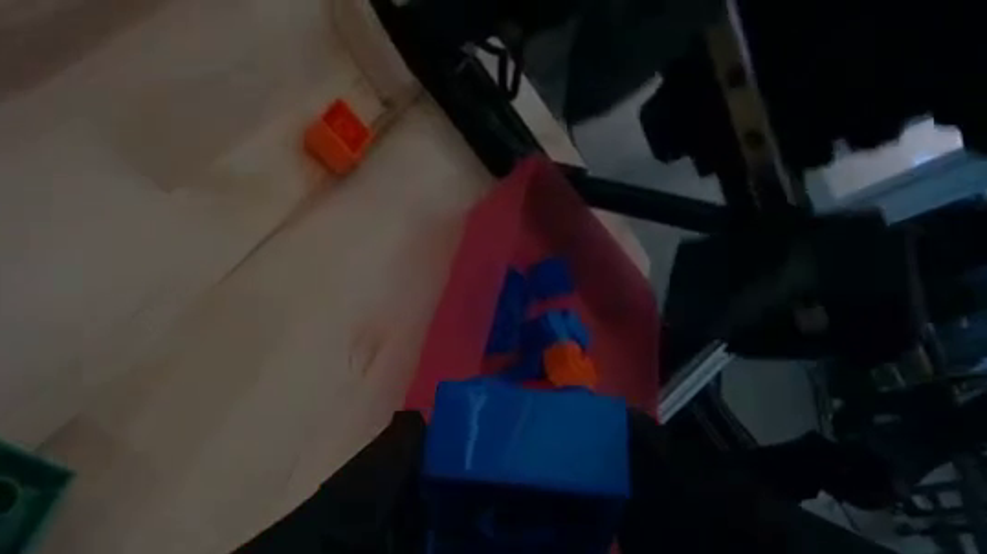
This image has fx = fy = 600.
Query: Reading this photo right to left, which comes first, the small blue plastic brick located at (520, 294) or the small orange block located at (340, 136)?
Result: The small blue plastic brick
Query: Measuring horizontal pixel position from the image's left edge, is the small blue plastic brick located at (520, 294) nearer to that edge than the small orange block located at (340, 136)?
Result: No
Query: Sliding a ruler held flat across the picture from its bottom edge upward, which of the small blue plastic block located at (527, 485) or the small blue plastic brick located at (520, 294) does the ruler reach first?
Result: The small blue plastic block
